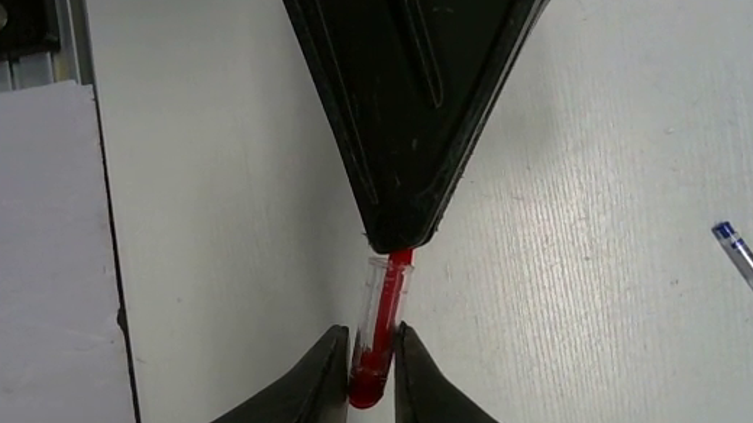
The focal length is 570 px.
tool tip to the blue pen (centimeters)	27.8
